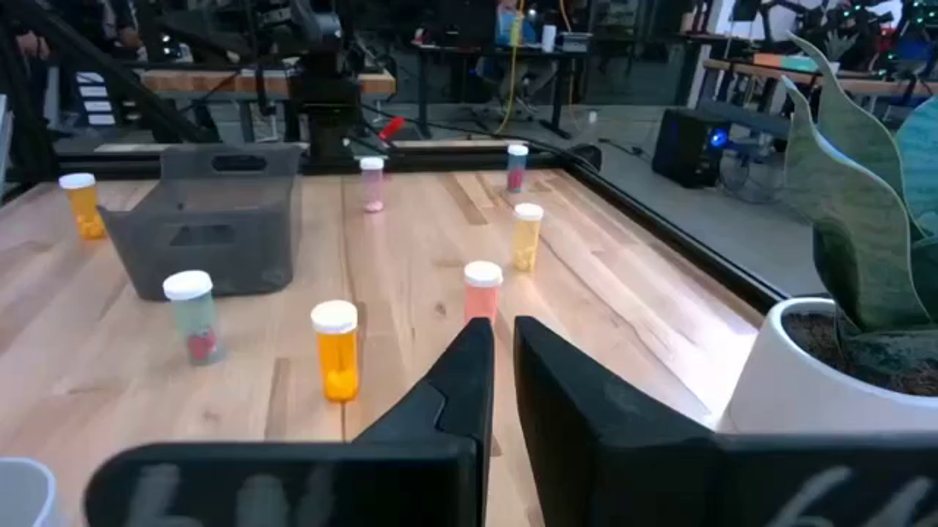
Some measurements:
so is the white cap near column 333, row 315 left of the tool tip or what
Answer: yes
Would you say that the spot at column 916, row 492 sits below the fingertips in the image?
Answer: yes
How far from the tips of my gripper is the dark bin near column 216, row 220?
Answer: 0.326 meters
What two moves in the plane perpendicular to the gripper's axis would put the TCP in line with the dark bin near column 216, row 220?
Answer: 0.202 meters to the left, then 0.043 meters down
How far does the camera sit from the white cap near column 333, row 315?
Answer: 0.276 meters
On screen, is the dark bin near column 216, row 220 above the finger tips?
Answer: yes
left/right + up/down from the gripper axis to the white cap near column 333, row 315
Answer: 0.088 meters to the left, then 0.071 meters down
